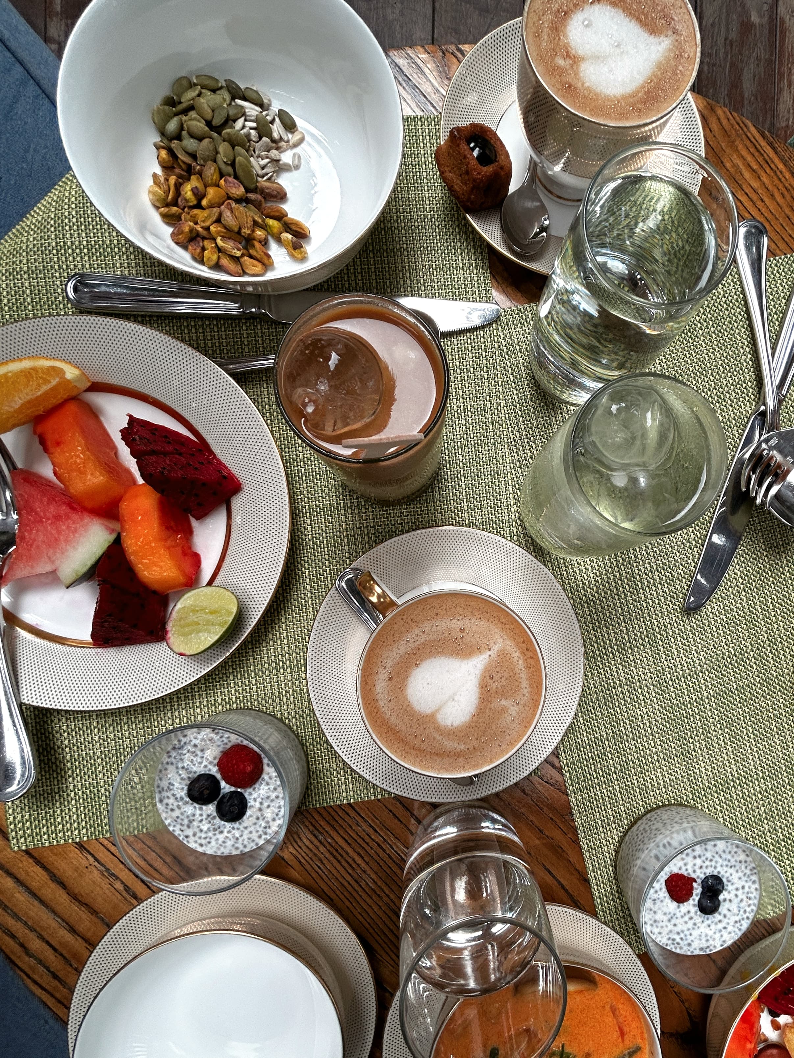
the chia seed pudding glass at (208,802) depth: 52.8 cm.
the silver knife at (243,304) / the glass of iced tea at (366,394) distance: 10.1 cm.
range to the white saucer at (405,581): 52.5 cm.
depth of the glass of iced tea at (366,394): 48.9 cm.
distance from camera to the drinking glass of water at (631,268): 52.9 cm.
